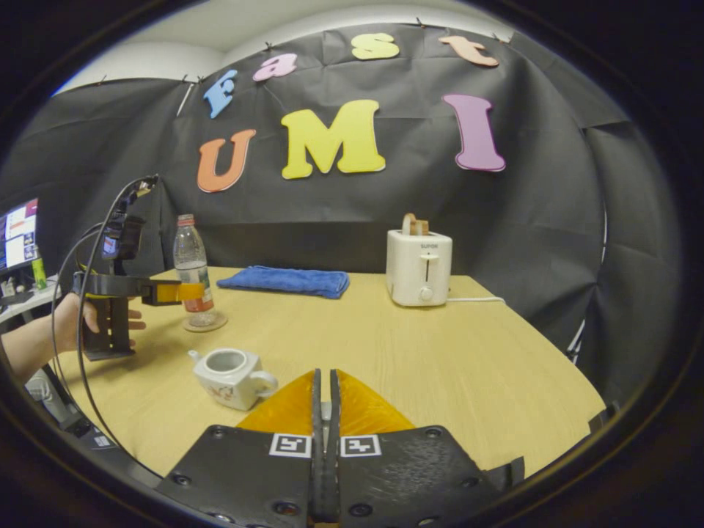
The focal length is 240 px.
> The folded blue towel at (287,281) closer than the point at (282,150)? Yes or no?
yes
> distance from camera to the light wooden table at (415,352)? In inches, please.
Depth: 11.8 in.
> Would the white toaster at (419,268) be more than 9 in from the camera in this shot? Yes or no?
yes
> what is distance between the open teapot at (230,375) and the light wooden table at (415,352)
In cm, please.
It's about 24.2 cm.
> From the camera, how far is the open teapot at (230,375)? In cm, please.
Roughly 16.1 cm from the viewpoint.
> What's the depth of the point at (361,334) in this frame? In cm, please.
About 36.0 cm.
